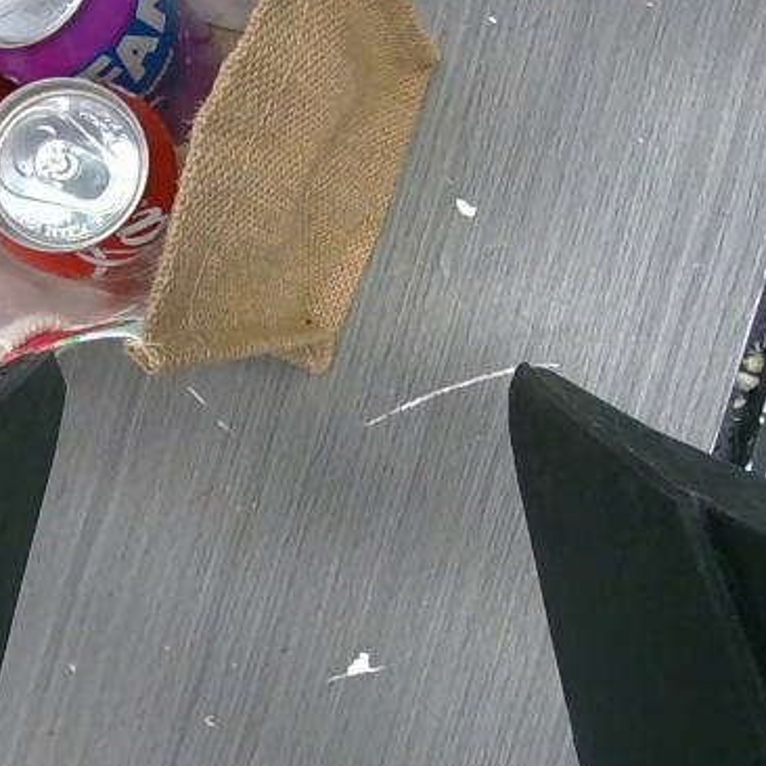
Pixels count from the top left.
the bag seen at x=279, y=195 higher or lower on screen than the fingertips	Higher
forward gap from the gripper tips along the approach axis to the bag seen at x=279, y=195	9.7 centimetres
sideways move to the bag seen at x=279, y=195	Left 0.3 centimetres
